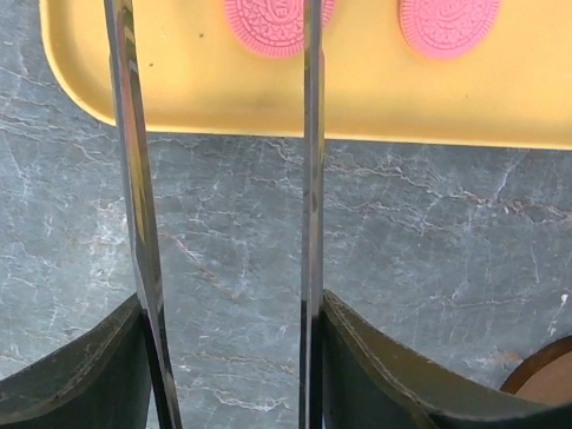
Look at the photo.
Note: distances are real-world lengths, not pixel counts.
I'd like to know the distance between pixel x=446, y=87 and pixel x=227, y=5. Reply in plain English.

distance from pixel x=446, y=87 to pixel x=227, y=5 is roughly 107 mm

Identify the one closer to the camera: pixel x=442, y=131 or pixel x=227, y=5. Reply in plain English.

Between pixel x=442, y=131 and pixel x=227, y=5, the one closer to the camera is pixel x=227, y=5.

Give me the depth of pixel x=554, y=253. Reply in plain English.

From where the picture was taken, pixel x=554, y=253 is about 306 mm away.

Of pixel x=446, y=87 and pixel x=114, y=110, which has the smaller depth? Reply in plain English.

Comparing pixel x=446, y=87 with pixel x=114, y=110, the nearer to the camera is pixel x=114, y=110.

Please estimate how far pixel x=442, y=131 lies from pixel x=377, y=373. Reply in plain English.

Between pixel x=442, y=131 and pixel x=377, y=373, the distance is 182 mm.

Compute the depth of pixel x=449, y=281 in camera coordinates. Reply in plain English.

Looking through the camera, pixel x=449, y=281 is about 293 mm away.

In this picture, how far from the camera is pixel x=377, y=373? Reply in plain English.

Pixel x=377, y=373 is at a depth of 86 mm.

